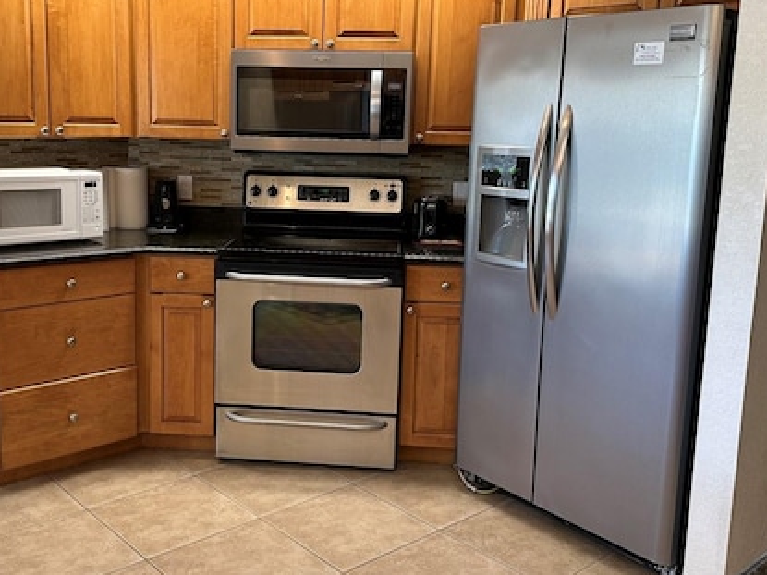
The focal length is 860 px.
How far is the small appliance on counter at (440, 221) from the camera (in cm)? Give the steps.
Endpoints: (438, 195), (438, 246)
Physical size: about 22.6 cm
Apparent size = 246 - 195 = 51 px
Depth = focal length * physical size / apparent size = 860 * 22.6 / 51 = 381.1 cm
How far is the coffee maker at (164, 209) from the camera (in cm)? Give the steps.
Endpoints: (166, 179), (166, 233)
Physical size: about 25.2 cm
Apparent size = 233 - 179 = 54 px
Depth = focal length * physical size / apparent size = 860 * 25.2 / 54 = 401.3 cm
